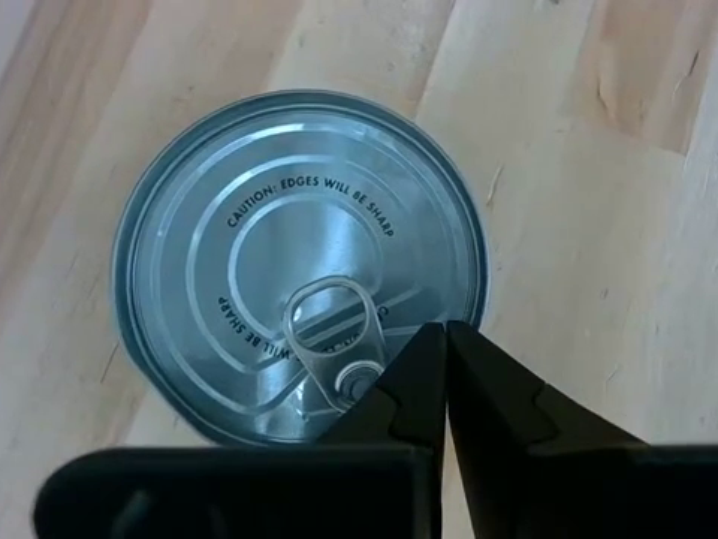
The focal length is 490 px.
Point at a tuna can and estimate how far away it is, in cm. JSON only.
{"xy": [299, 234], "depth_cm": 13.2}
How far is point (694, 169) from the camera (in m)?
0.15
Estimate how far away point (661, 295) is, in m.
0.15
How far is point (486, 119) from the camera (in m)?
0.15
